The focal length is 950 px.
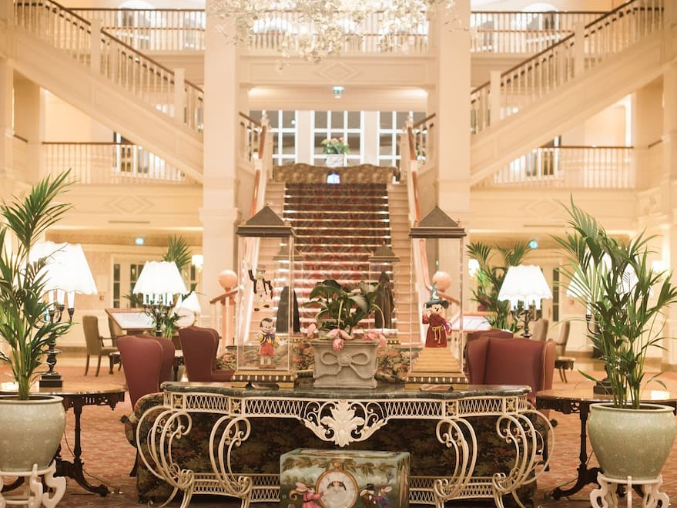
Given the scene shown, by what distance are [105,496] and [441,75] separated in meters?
9.76

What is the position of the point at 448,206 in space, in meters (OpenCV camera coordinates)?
(1.62, -0.70, 14.10)

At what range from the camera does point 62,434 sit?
5304 millimetres

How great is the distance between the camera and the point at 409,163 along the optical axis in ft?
51.0

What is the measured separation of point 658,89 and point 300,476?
14610mm

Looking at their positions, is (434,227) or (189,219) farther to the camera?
(189,219)

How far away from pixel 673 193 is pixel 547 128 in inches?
92.0

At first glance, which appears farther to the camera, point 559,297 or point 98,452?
point 559,297

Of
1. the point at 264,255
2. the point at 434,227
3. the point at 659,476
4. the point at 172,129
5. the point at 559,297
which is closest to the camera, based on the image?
the point at 659,476

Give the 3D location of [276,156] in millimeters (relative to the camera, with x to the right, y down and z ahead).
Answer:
(-1467, -2309, 22714)

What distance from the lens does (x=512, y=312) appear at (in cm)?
1099

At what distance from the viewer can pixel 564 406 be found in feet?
18.7

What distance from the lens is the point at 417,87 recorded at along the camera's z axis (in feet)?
58.2

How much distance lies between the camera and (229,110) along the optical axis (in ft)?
46.1

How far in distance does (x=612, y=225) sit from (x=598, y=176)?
922 millimetres

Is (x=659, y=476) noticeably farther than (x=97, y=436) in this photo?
No

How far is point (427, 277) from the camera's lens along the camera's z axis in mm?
12598

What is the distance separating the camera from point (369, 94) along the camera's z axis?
62.7 feet

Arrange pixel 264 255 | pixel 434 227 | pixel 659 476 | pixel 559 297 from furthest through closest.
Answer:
pixel 559 297
pixel 264 255
pixel 434 227
pixel 659 476

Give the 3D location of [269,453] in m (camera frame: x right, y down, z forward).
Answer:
(-0.42, 1.20, 5.72)

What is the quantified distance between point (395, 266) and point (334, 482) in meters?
8.82

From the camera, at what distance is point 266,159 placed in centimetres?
1526

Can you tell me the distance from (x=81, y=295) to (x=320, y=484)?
599 inches
